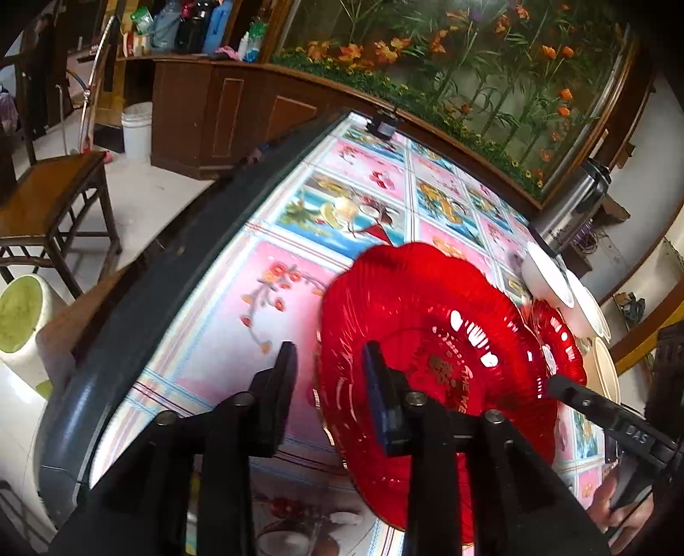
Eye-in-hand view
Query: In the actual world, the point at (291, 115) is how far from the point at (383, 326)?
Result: about 135 cm
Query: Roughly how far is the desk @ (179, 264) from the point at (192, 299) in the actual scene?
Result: about 3 cm
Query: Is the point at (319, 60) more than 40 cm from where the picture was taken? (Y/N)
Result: Y
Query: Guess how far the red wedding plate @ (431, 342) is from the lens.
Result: about 19 cm
